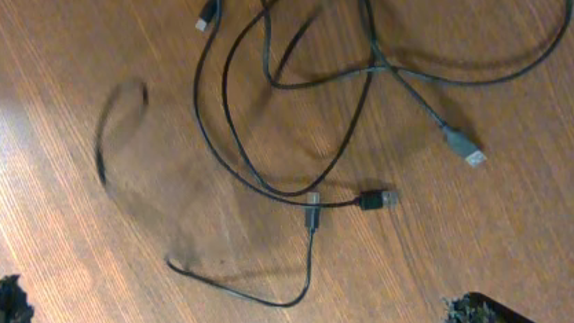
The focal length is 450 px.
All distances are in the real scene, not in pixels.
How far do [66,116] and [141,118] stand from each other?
6.4cm

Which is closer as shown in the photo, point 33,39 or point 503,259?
point 33,39

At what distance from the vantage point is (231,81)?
36.4 cm

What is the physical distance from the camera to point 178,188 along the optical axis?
37.0cm

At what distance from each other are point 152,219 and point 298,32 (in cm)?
19.7

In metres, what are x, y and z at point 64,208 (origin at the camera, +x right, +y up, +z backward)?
(-0.191, -0.040, -0.367)

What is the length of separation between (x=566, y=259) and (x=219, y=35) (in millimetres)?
341

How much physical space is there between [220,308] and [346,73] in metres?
0.223

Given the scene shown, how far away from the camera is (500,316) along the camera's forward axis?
0.283 ft

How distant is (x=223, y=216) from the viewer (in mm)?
373

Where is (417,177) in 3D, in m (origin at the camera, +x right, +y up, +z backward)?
(0.106, -0.013, -0.377)

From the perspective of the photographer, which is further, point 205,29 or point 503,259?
point 503,259

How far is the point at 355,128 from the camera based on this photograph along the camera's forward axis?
372mm

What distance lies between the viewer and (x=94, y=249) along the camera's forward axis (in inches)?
14.60

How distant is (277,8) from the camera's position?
0.361 meters

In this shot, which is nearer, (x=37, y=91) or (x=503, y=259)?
(x=37, y=91)

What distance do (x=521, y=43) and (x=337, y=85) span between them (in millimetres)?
150

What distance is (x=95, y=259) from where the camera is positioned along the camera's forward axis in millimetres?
372

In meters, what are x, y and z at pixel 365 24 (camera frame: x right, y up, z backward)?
(0.062, 0.111, -0.365)

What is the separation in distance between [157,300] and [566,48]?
1.295 ft

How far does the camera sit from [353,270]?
38.1cm
